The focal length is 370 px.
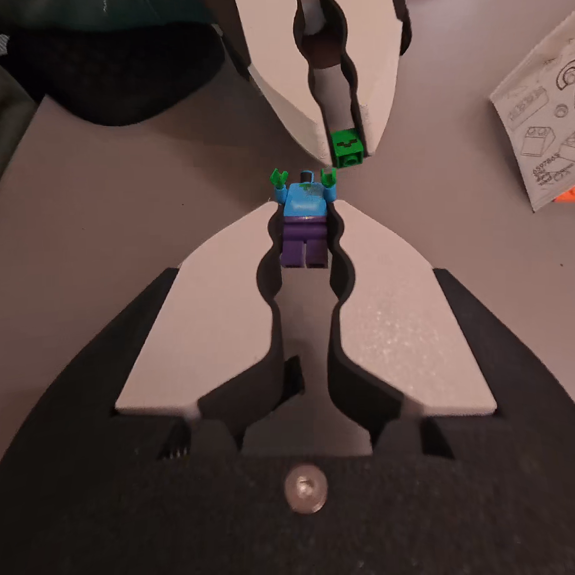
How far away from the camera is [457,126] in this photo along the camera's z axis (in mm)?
228

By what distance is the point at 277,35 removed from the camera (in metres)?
0.142

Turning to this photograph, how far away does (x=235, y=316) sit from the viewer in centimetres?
8.4

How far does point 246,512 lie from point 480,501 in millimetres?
31

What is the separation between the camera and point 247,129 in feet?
0.786

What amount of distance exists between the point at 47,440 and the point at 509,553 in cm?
6.8

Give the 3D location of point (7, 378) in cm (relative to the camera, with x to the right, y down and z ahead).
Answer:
(-13.1, 4.0, 19.0)

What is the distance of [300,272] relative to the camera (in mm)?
198

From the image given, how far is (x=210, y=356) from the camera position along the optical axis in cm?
7.6

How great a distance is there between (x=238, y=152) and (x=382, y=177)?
0.096 metres

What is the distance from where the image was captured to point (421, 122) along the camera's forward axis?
0.761ft

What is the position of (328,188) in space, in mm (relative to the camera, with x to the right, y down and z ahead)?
(14, -34, 118)

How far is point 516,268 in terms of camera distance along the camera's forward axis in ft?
0.621

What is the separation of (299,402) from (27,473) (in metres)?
0.124

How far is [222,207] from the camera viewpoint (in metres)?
0.217

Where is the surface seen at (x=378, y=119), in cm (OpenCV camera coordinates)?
(3.9, -7.2, 14.3)
